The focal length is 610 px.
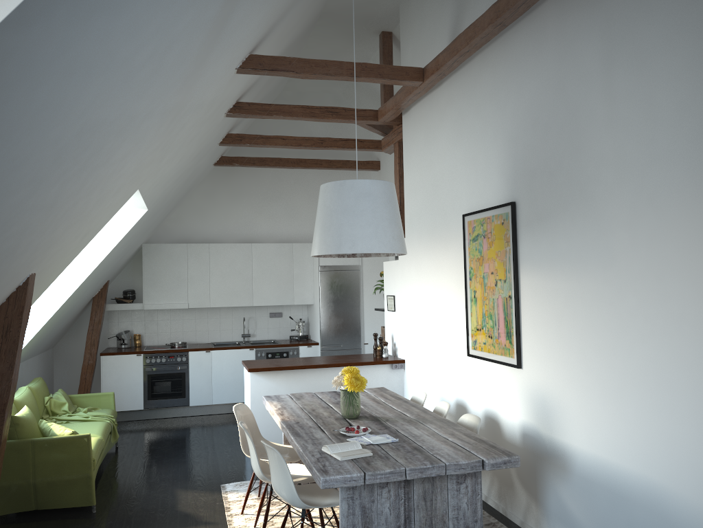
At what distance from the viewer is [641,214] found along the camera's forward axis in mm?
3155

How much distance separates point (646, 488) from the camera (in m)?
3.15

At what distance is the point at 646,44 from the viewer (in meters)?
3.11

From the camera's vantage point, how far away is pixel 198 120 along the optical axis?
5197 millimetres

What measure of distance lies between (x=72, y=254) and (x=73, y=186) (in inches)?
61.6

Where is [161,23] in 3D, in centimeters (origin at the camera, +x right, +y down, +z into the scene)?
(-84, -106, 268)

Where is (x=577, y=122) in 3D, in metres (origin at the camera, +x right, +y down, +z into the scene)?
(1.36, -0.85, 3.66)

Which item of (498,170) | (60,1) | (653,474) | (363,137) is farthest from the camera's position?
(363,137)

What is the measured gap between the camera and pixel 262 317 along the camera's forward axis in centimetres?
925

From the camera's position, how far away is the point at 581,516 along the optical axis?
3670 mm

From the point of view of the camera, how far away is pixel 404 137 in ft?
21.3

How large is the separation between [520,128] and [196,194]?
593cm

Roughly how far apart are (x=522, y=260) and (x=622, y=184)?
1100mm

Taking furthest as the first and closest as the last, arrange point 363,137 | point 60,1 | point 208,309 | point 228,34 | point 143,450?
point 363,137, point 208,309, point 143,450, point 228,34, point 60,1

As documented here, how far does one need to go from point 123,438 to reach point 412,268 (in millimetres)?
3945

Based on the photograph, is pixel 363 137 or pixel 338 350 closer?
pixel 338 350

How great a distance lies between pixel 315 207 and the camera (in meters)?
9.54

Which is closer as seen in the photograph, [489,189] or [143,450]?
[489,189]

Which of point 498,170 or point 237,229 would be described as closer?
point 498,170

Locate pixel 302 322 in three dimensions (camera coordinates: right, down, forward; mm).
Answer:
(-746, 881, 9248)

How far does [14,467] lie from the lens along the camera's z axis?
15.3ft

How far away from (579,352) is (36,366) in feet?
21.5

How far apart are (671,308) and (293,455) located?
3.01 metres
